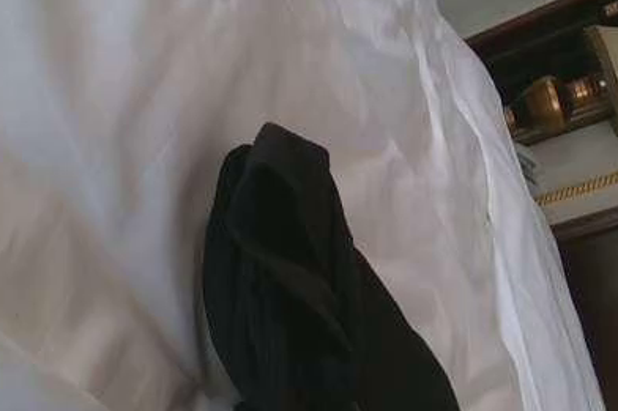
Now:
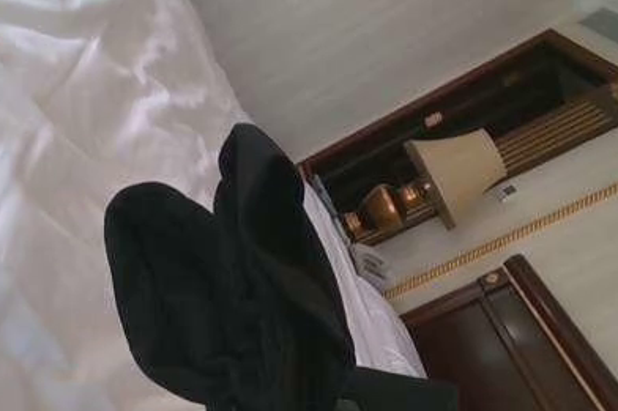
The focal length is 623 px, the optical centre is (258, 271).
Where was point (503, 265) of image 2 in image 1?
out of view
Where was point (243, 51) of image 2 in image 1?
out of view
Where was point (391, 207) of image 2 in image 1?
[555, 104]
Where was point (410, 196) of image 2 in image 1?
[581, 92]
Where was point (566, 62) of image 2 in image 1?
out of view
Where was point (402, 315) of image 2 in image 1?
[550, 227]
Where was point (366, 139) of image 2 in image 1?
[529, 26]
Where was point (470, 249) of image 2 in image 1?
out of view
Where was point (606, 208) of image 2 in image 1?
out of view
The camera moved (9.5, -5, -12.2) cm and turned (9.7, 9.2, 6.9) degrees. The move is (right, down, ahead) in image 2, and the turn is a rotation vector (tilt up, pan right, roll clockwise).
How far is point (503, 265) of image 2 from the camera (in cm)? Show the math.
In image 1: out of view, so can't triangulate
Depth by eye ≈ 237.0 cm
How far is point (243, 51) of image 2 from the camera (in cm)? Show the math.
In image 1: out of view, so can't triangulate
Depth by eye ≈ 348.4 cm
